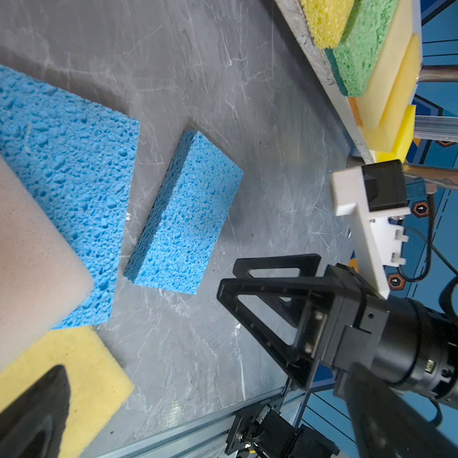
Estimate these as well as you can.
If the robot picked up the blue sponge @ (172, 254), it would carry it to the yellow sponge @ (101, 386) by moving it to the left in the frame.
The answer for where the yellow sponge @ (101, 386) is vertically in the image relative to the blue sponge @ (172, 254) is down.
